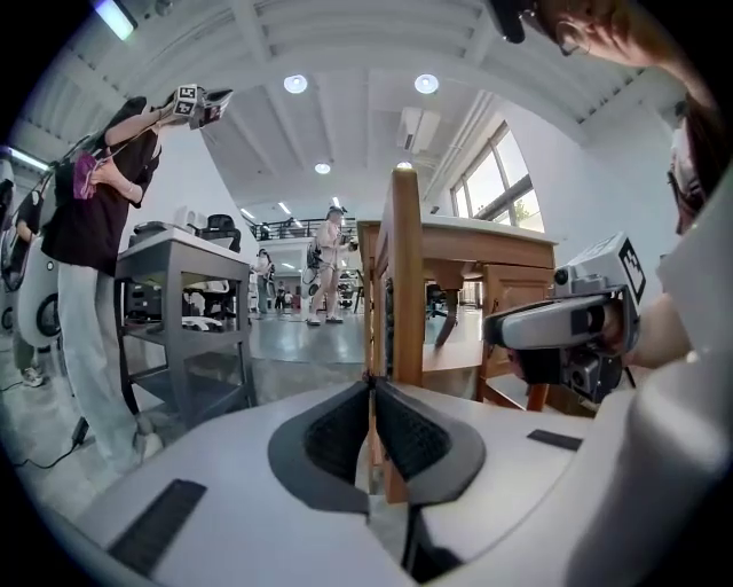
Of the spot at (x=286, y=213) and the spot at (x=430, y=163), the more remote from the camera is the spot at (x=286, y=213).
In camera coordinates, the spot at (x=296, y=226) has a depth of 6.96 meters.
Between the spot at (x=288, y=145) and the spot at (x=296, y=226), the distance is 3.34 meters.
